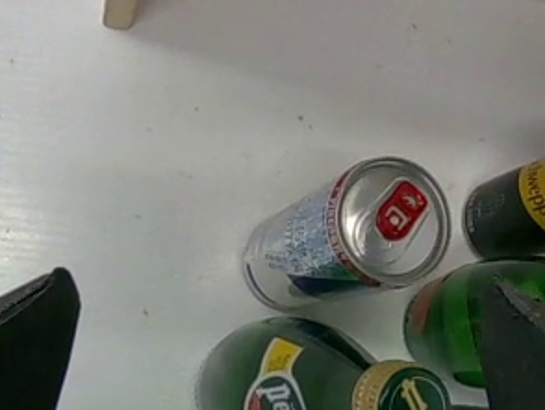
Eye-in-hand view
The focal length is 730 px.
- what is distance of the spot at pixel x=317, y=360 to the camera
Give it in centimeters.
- approx. 26.3 cm
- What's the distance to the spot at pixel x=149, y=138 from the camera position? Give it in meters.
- approx. 0.398 m
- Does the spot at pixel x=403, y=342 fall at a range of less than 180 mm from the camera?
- nope
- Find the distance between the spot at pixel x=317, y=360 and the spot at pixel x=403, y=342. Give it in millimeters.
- approx. 163 mm
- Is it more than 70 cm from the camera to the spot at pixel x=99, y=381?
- nope
